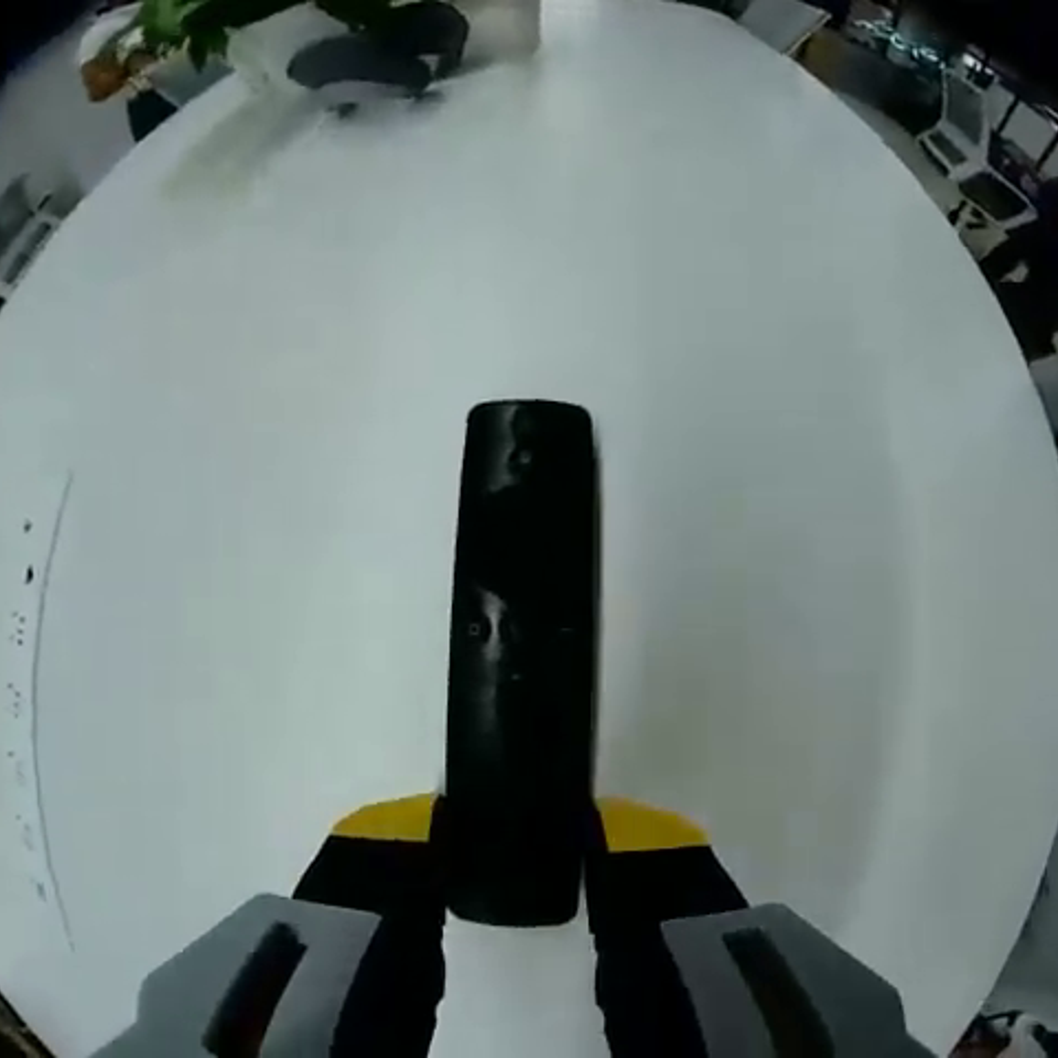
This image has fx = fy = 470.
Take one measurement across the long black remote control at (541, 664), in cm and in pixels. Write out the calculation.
True size ≈ 3.7 cm
Edge pixels: (450, 658), (593, 668)
Size in pixels = √((593 − 450)² + (668 − 658)²) = 143 px
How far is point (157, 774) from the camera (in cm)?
13.1
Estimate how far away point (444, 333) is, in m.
0.16
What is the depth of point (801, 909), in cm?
11.1
